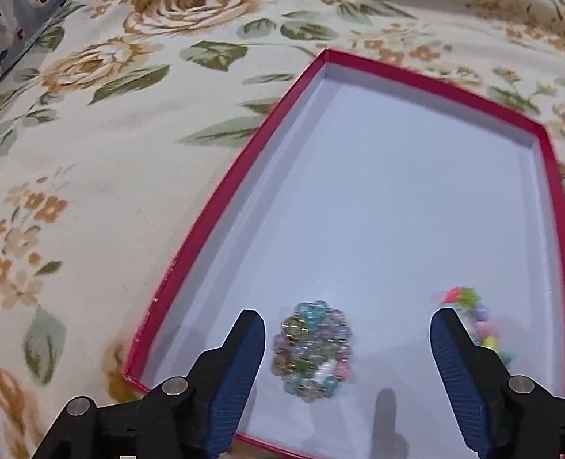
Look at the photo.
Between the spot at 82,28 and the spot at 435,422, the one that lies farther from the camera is the spot at 82,28.
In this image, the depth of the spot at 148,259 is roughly 21 cm.
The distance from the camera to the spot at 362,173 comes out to 23 cm.
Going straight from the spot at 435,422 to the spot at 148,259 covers 18 cm.
